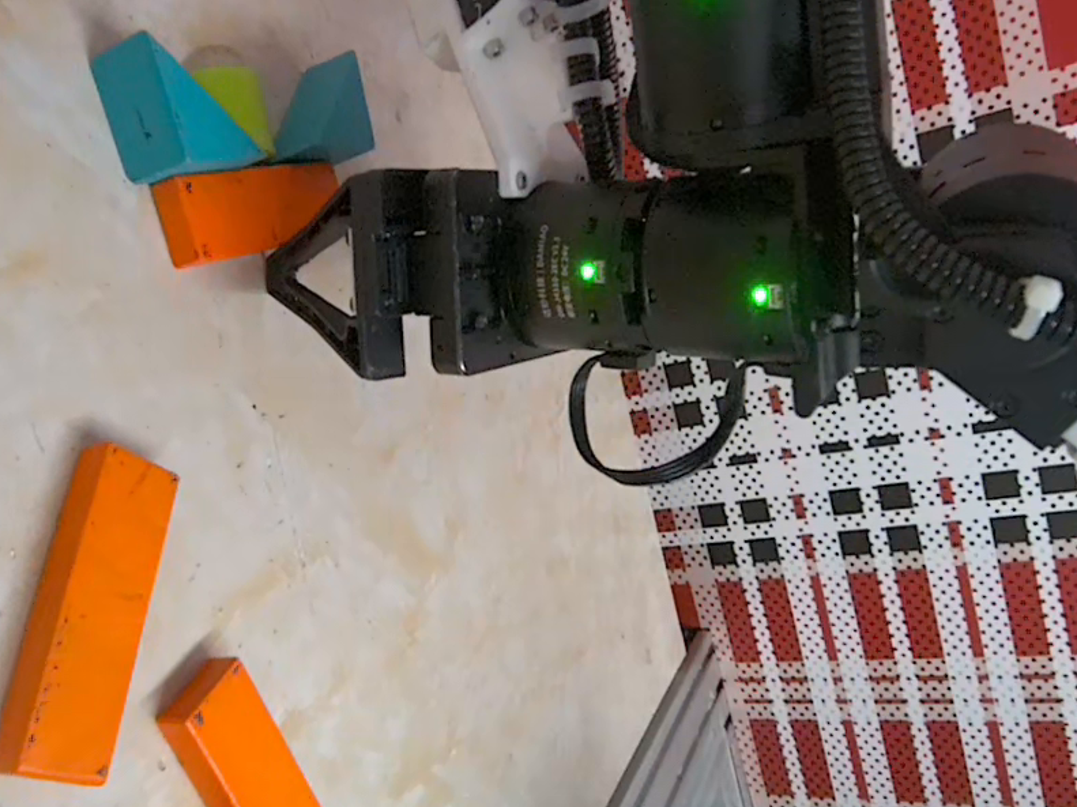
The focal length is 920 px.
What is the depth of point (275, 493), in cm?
35.0
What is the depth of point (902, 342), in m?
0.252
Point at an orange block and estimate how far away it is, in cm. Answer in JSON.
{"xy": [91, 607], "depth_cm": 26.2}
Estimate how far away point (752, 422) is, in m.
0.673
